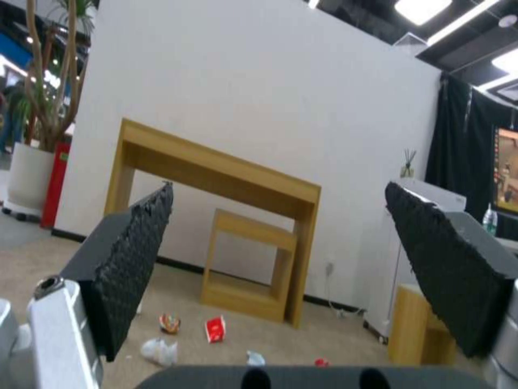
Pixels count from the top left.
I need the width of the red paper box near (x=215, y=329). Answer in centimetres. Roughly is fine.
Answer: Maybe 10 centimetres.
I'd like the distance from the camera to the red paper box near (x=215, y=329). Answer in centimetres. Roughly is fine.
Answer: 129 centimetres, roughly.
